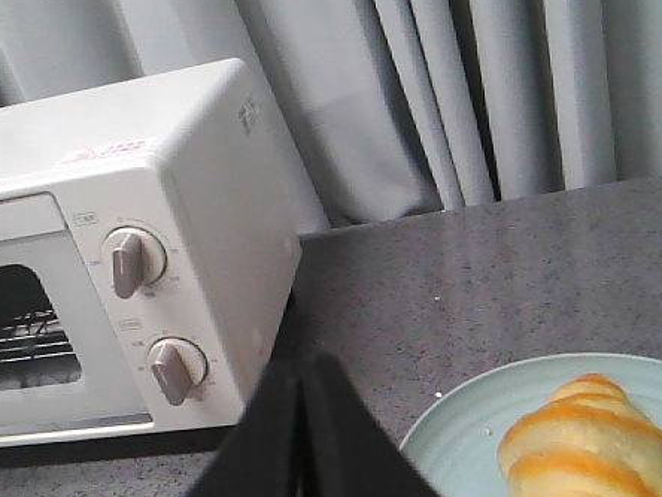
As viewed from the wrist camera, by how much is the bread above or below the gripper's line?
Down 15.4 centimetres.
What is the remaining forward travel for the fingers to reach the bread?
16.6 centimetres.
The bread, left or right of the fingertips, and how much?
Right 13.1 centimetres.
